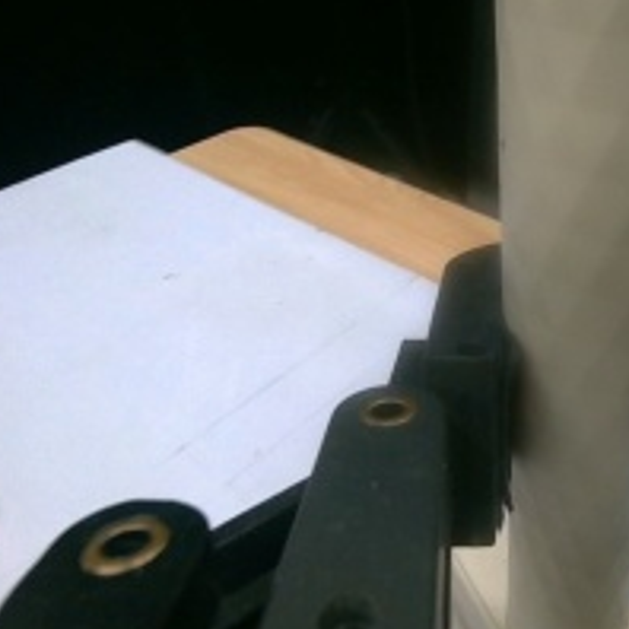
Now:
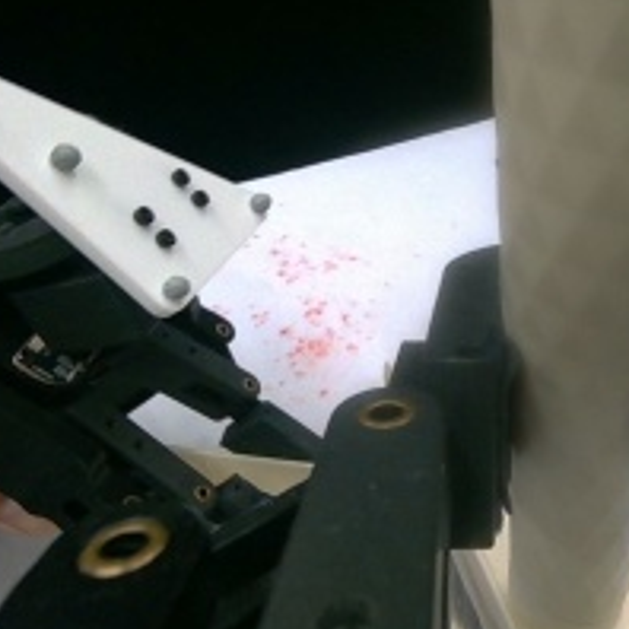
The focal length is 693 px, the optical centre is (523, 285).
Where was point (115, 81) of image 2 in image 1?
out of view
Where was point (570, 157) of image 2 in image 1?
moved
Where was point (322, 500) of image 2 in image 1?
on the gripper
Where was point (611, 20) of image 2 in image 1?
moved
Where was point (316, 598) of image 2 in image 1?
on the gripper
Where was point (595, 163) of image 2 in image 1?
moved
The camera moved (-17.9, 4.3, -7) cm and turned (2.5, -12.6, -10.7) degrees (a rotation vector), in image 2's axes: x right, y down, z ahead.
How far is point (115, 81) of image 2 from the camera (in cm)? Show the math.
Match in image 1: out of view, so can't triangulate
Depth ~ 81.5 cm
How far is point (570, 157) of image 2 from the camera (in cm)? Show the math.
Match in image 1: it moved, so can't triangulate
Depth ~ 6.5 cm
